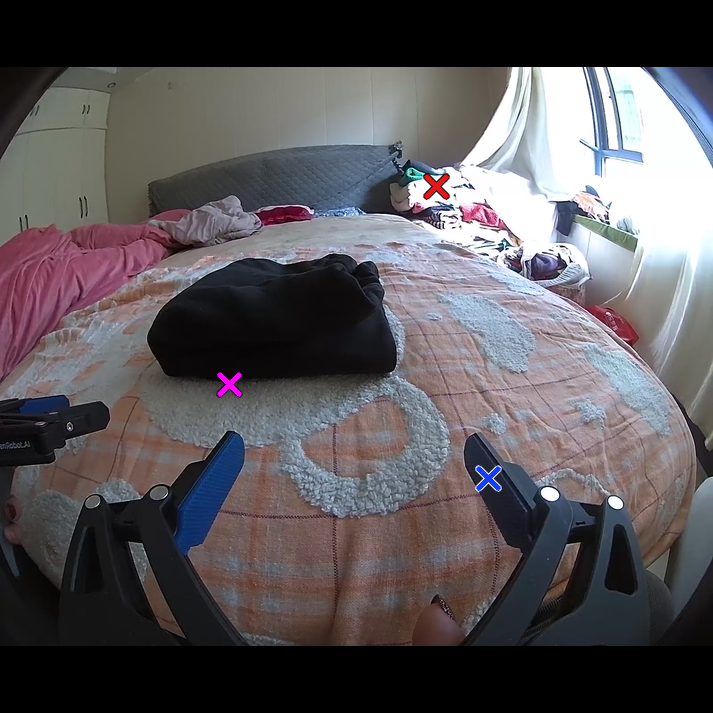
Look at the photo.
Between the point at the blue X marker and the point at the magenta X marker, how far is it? ~0.181 metres
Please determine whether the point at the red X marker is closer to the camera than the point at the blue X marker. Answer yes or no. no
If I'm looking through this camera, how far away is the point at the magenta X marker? ~0.192 metres
